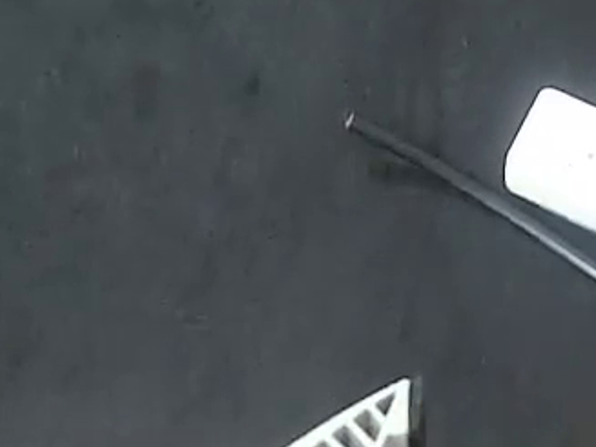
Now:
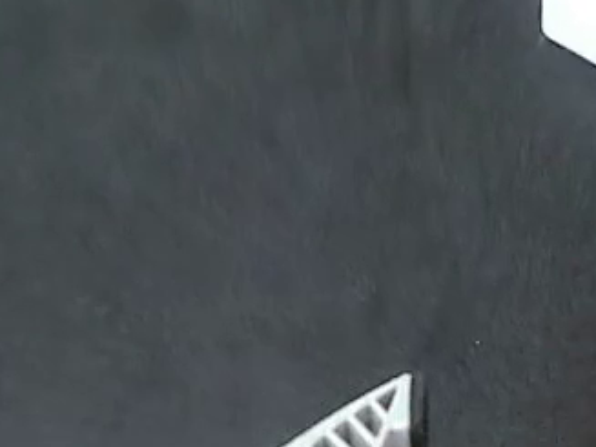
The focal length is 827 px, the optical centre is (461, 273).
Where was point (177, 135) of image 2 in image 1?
[255, 185]
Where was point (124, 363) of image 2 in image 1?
[207, 362]
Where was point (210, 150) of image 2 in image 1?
[280, 198]
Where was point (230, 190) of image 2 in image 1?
[295, 230]
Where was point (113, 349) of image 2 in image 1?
[199, 350]
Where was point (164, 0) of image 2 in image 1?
[249, 77]
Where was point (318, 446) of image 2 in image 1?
on the gripper
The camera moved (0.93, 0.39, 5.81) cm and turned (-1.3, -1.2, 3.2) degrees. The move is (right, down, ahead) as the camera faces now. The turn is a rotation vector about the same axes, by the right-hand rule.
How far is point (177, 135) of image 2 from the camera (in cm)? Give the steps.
Same point in image 1: (255, 185)
Lens distortion: small
Without the rotation = (255, 185) rotated by (1.3, 1.2, -3.2) degrees = (268, 178)
Parallax in x = 268 − 177 = 91 px
Pixels from centre = 268 − 461 = -193 px
Depth = (focal length × move right − pixels from centre × move ahead) / parallax = (827 × 0.93 − (-193) × 5.81) / 91 = (769.11 − (-1121.33)) / 91 = 1890.44 / 91 = 20.8 cm
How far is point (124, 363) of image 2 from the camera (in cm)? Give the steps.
Same point in image 1: (207, 362)
Lens distortion: small
Without the rotation = (207, 362) rotated by (1.3, 1.2, -3.2) degrees = (231, 356)
Parallax in x = 231 − 124 = 107 px
Pixels from centre = 231 − 461 = -230 px
Depth = (focal length × move right − pixels from centre × move ahead) / parallax = (827 × 0.93 − (-230) × 5.81) / 107 = (769.11 − (-1336.3)) / 107 = 2105.41 / 107 = 19.7 cm
